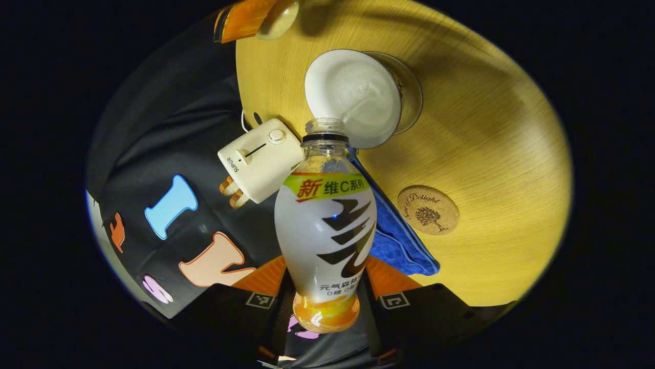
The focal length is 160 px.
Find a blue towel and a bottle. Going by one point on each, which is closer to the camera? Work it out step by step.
Blue towel: pixel (399, 249), depth ~ 27.8 cm
Bottle: pixel (326, 211), depth ~ 7.3 cm
Compare the depths: 7.3 < 27.8
Closer to the camera: bottle
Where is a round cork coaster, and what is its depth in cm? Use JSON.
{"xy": [428, 209], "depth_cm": 17.3}
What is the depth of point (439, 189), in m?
0.145
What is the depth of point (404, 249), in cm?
26.5
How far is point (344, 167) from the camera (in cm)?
8.7
